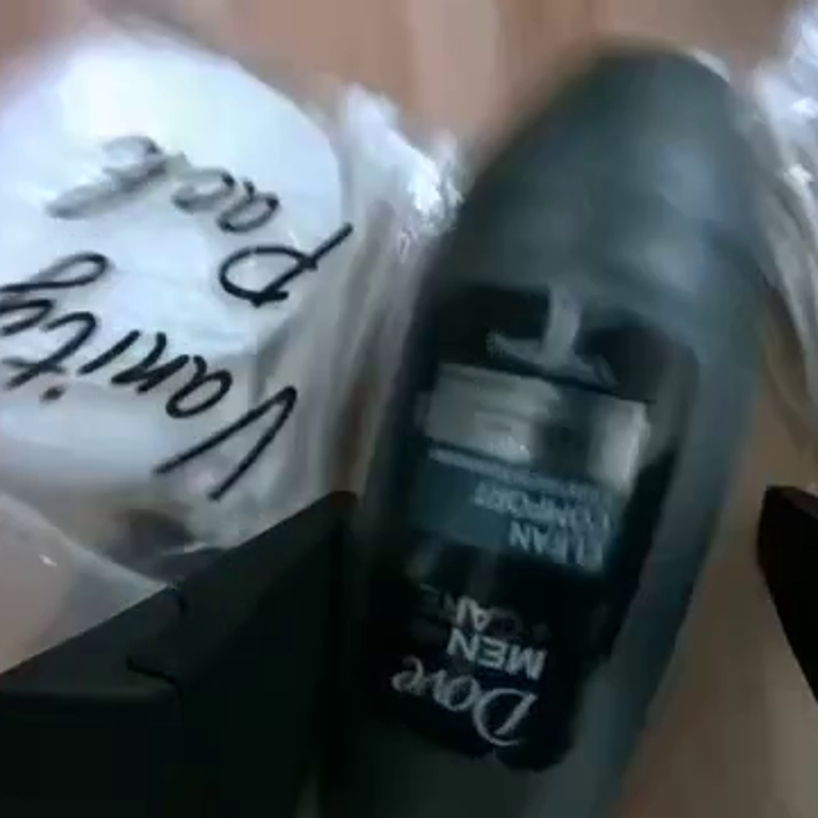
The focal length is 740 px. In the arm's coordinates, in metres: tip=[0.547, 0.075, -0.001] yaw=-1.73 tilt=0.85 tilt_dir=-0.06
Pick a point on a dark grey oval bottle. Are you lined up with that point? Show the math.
Dark grey oval bottle: at (546, 341)
Going straight down, the gripper lands at: (578, 530)
Offset right in the picture ≈ -0.003 m
Offset up in the picture ≈ 0.010 m
Picture right, in the arm's axes = (cos(yaw), sin(yaw)) = (cos(-1.73), sin(-1.73)) = (-0.159, -0.987)
Picture up, in the arm's axes = (-sin(yaw), cos(yaw)) = (0.987, -0.159)
Move = offset right · picture right + offset up · picture up = -0.003 · (-0.159, -0.987) + 0.010 · (0.987, -0.159) = (0.010, 0.001) m
Target = tip + move = (0.547, 0.075) + (0.010, 0.001) = (0.557, 0.076) m
Distance to move = √(0.010² + 0.001²) = 0.010 m
Lined up (within 0.02 m)? 0.010 < 0.02, so yes
